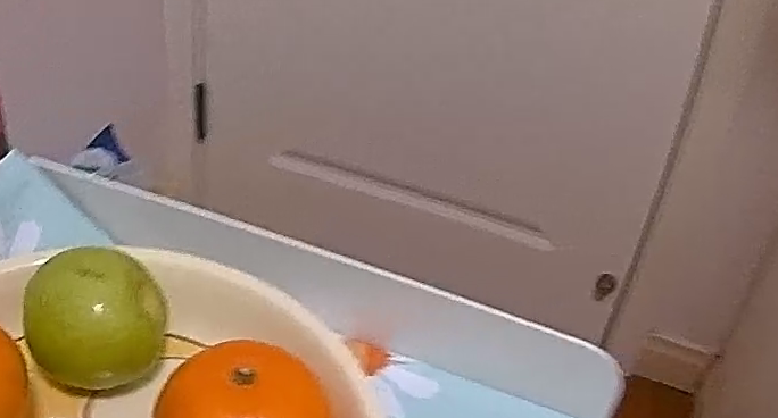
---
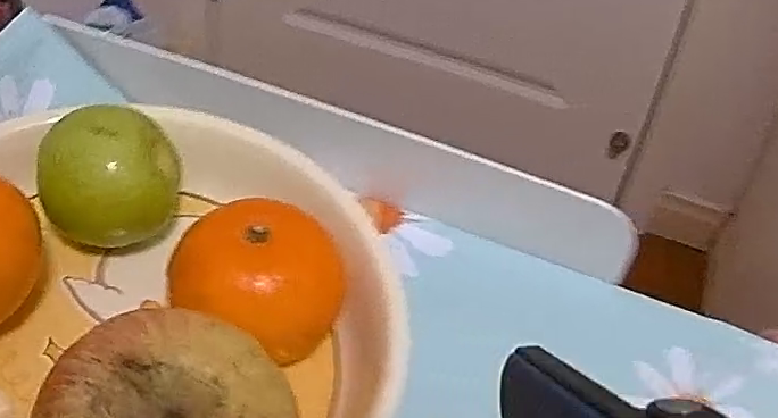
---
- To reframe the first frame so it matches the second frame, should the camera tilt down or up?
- Down.
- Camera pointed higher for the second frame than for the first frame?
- No.
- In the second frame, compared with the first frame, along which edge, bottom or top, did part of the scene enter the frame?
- Bottom.
